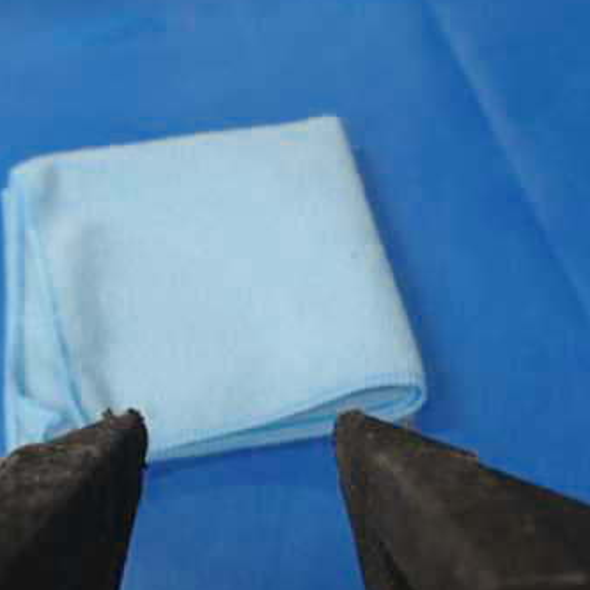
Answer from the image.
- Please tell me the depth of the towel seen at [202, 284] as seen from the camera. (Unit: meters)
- 0.440 meters
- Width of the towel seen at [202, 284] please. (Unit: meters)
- 0.147 meters
